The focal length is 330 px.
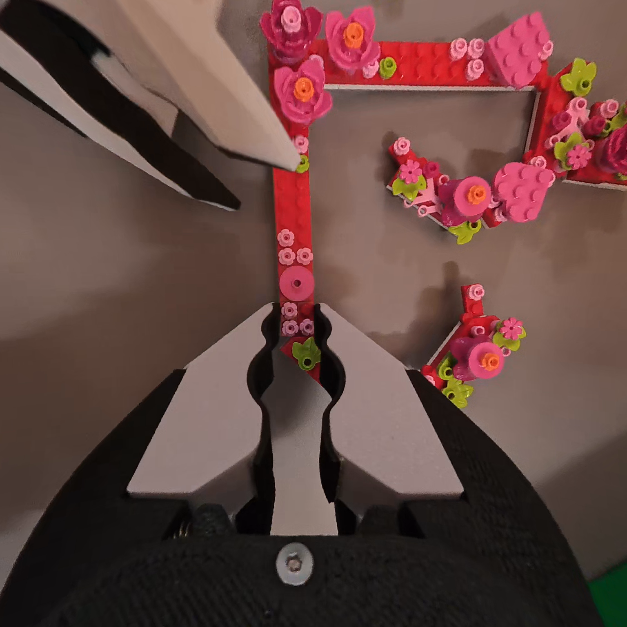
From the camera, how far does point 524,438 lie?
190 mm

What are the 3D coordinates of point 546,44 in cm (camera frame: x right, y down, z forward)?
(9.8, -11.2, 15.2)

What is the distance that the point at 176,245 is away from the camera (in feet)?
0.572

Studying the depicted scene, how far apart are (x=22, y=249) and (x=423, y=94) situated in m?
0.221

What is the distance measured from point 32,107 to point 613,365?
33.3cm

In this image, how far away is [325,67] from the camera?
0.149 m

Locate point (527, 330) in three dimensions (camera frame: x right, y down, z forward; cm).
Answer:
(11.5, 1.0, 18.4)

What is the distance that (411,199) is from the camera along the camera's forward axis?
6.26 inches

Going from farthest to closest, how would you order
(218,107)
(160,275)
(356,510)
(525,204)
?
(160,275)
(525,204)
(218,107)
(356,510)

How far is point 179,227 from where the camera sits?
0.570 feet

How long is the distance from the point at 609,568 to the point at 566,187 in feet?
0.742

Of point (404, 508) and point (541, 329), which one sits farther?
point (541, 329)

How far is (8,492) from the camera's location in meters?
0.183

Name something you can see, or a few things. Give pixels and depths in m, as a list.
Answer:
- table (76, 283): 0.174 m

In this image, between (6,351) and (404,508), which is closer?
(404,508)

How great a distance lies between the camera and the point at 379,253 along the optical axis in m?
0.178

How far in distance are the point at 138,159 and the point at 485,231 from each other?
167mm

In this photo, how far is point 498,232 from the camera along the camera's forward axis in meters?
0.179
